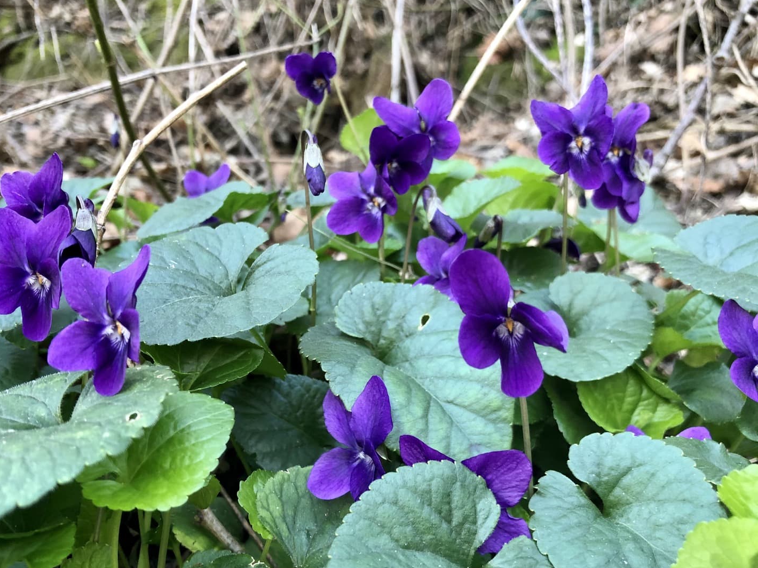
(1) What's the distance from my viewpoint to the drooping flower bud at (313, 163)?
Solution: around 182 millimeters
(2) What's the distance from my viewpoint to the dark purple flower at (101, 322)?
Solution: around 135 millimeters
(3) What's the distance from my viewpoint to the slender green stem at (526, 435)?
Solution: around 153 millimeters
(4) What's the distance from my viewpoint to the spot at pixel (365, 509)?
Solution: around 131 millimeters
